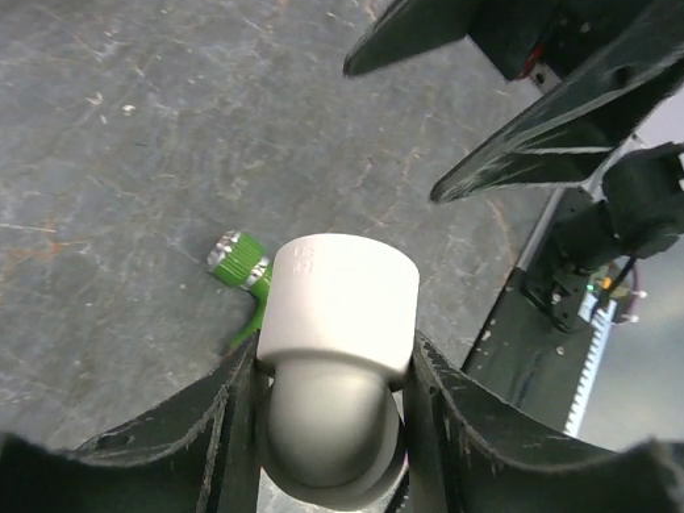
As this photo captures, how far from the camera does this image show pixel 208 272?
385 millimetres

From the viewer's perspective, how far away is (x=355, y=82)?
545 millimetres

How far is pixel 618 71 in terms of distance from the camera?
0.190 meters

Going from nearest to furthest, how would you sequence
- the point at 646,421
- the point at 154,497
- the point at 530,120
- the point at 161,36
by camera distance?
the point at 154,497
the point at 530,120
the point at 161,36
the point at 646,421

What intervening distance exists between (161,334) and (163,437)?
296 mm

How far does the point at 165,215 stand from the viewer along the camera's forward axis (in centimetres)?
38.9

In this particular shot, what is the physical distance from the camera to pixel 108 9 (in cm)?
44.5

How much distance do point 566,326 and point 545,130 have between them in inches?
14.46

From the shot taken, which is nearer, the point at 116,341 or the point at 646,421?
the point at 116,341

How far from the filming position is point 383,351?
0.361 feet

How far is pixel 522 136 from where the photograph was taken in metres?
0.204

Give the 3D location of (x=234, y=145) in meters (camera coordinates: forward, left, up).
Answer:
(0.444, 0.092, 0.095)

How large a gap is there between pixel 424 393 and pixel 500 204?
49.6 centimetres

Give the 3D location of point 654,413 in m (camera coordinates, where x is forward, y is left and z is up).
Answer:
(0.534, -0.331, -0.167)

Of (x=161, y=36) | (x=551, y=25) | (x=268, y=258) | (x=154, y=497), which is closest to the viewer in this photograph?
(x=154, y=497)

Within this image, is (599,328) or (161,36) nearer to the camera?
(161,36)

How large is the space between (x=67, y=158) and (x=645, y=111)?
1.187 ft

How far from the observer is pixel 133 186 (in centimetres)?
38.7

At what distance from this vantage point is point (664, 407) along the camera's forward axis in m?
0.545

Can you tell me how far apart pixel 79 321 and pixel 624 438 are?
1.643 ft

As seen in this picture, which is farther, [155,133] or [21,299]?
[155,133]

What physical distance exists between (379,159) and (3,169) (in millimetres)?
315

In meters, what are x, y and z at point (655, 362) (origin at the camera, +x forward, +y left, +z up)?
(0.570, -0.353, -0.119)
